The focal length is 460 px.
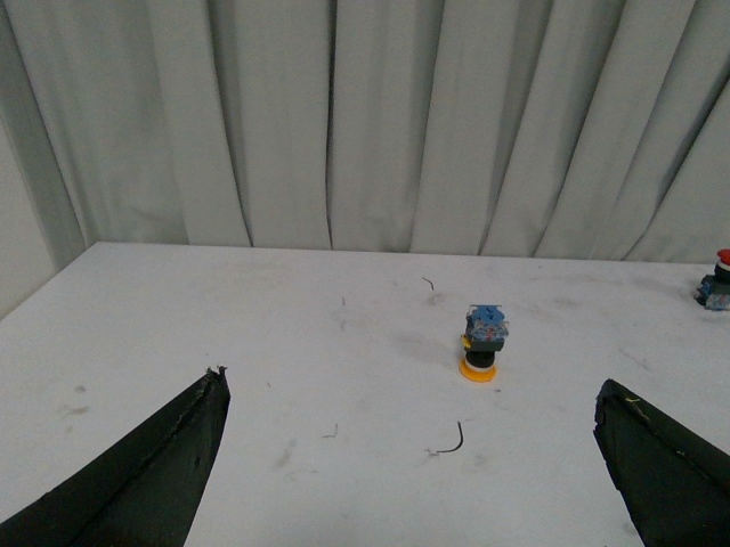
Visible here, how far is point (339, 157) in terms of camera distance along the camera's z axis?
0.59 metres

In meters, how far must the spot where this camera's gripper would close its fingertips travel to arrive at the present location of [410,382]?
0.38

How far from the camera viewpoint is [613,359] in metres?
0.51

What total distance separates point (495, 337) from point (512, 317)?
0.15 metres

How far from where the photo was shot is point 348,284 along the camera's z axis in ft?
2.04

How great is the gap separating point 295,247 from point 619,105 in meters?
0.46

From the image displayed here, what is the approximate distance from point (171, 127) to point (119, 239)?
226mm

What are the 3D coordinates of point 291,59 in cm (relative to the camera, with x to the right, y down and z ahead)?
(-8.5, -25.2, 51.8)

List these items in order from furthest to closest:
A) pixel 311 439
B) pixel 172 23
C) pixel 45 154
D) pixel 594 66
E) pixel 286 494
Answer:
pixel 45 154
pixel 594 66
pixel 172 23
pixel 311 439
pixel 286 494

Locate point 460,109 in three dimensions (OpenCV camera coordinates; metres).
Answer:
(0.113, -0.204, 0.544)

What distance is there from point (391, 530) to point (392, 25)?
1.614 feet

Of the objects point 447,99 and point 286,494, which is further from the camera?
point 447,99

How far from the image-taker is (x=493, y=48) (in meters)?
0.50

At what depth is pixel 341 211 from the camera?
2.120 ft

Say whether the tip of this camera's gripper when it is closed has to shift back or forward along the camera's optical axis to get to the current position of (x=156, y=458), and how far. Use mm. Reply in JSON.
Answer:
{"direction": "back", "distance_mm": 30}

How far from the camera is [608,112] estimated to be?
0.54 m

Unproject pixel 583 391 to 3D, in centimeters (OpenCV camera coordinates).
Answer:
(22.3, 11.4, 46.3)

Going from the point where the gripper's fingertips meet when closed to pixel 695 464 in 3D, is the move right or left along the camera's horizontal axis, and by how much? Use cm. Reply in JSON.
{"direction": "right", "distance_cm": 4.5}

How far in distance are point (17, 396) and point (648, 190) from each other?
782 mm

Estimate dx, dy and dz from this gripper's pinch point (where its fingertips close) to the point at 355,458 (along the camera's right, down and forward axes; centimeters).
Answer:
(-1.8, 12.9, 28.0)

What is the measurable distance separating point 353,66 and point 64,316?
0.45 meters

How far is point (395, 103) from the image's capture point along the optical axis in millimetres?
548

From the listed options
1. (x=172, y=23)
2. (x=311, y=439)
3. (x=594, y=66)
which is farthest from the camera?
(x=594, y=66)

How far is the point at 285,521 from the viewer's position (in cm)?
33.3

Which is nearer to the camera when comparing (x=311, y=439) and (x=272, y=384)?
(x=311, y=439)

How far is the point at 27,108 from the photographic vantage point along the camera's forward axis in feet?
1.81

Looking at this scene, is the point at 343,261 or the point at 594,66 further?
the point at 343,261
